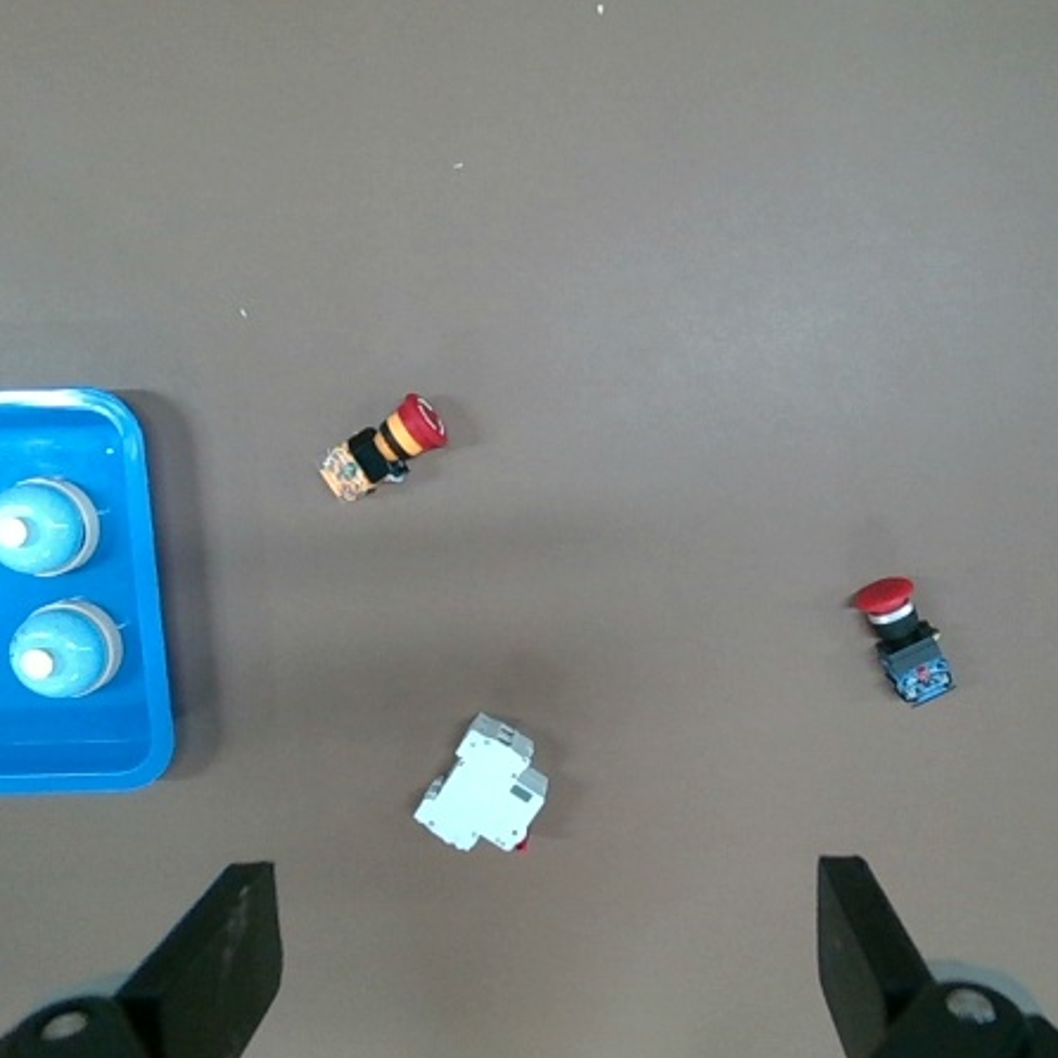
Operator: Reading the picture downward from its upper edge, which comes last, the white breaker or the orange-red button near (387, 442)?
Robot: The white breaker.
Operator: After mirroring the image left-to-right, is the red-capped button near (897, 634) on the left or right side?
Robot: Left.
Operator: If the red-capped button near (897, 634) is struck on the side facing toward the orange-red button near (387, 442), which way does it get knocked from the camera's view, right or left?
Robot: Right.
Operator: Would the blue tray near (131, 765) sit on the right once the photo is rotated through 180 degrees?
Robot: Yes.
